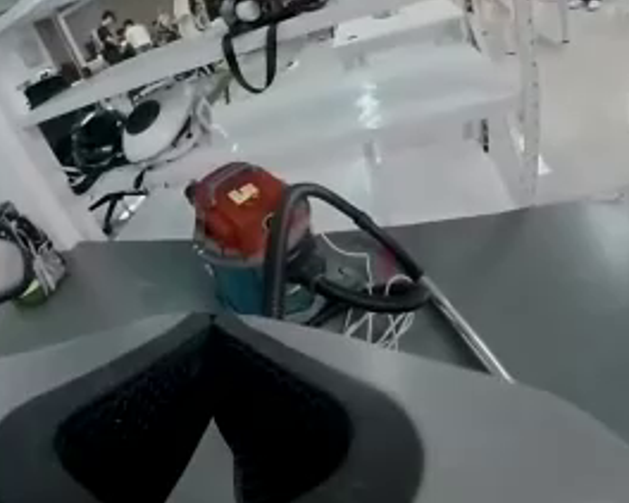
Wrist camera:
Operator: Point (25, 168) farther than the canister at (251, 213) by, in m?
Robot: Just about 0.492 meters.
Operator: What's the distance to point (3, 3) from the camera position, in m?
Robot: 2.514 meters, roughly.
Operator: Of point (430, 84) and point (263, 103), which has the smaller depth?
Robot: Point (430, 84) is closest.
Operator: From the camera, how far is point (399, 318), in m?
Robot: 1.001 meters from the camera.
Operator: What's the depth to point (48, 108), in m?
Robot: It's 1.134 meters away.
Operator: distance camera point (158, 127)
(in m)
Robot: 1.215 meters, roughly.
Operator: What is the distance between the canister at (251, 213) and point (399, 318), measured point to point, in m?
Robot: Just about 0.480 meters.
